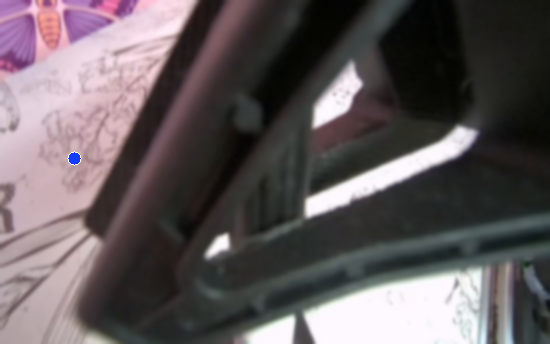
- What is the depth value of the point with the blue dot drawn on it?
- 31.7 cm
